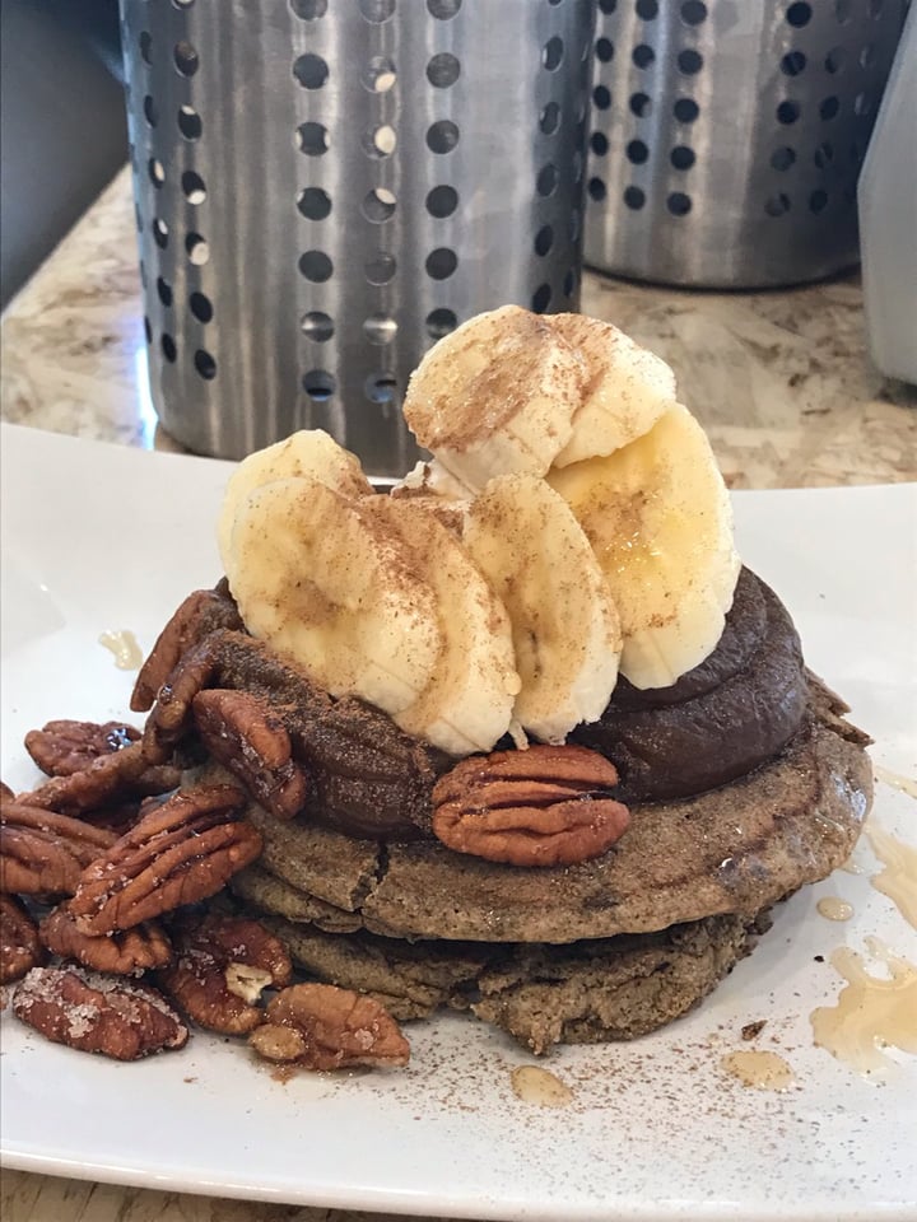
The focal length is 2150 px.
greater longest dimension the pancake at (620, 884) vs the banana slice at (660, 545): The pancake
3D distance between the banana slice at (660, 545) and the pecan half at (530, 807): 5 centimeters
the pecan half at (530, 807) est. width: 2 centimeters
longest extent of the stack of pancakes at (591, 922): 11 centimeters
